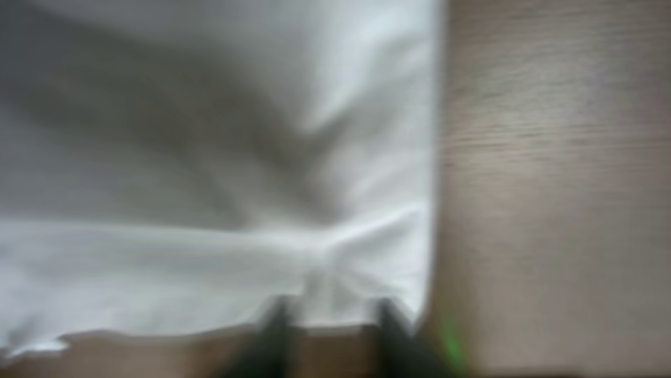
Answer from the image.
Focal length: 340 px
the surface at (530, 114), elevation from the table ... 0.0 cm
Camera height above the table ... 8.8 cm
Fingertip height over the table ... 4.3 cm
